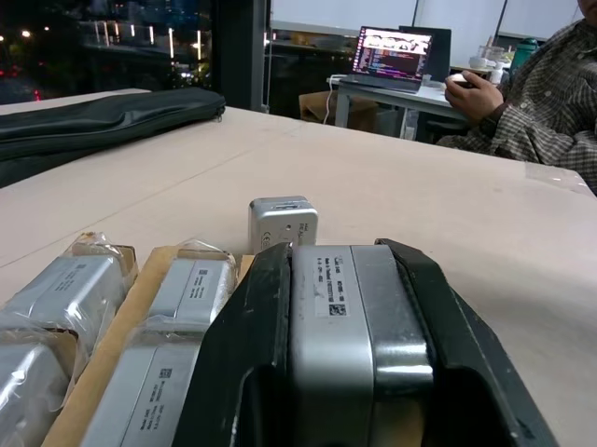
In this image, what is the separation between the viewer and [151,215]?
11.06 inches

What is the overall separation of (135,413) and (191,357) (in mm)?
21

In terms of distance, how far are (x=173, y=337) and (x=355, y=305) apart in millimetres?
75

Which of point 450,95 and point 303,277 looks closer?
point 303,277

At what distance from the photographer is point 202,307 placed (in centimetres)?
13.0

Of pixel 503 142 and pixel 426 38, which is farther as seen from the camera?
pixel 426 38

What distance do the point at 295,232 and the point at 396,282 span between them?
0.155m

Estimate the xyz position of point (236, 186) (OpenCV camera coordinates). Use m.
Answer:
(-0.057, -0.038, 0.346)

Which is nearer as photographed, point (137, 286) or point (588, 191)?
point (137, 286)

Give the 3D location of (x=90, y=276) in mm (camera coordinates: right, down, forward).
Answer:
(-81, 20, 143)

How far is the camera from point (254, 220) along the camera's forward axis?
21.7cm

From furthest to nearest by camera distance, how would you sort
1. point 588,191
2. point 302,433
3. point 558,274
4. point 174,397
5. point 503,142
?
point 503,142 > point 588,191 > point 558,274 > point 174,397 > point 302,433

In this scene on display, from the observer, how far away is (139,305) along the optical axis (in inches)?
5.65

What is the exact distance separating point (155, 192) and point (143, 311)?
20.1 centimetres

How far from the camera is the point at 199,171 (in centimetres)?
37.4

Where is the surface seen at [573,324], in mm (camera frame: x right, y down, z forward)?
(156, 55, 203)

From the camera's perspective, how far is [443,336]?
0.059m

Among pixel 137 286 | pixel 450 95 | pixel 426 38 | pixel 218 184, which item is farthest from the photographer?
pixel 426 38

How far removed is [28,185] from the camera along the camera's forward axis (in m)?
0.308

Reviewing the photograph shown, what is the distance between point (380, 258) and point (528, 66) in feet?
3.623

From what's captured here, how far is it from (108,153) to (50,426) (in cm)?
35.4

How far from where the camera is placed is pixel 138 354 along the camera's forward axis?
0.364ft

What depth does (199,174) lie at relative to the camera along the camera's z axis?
366mm
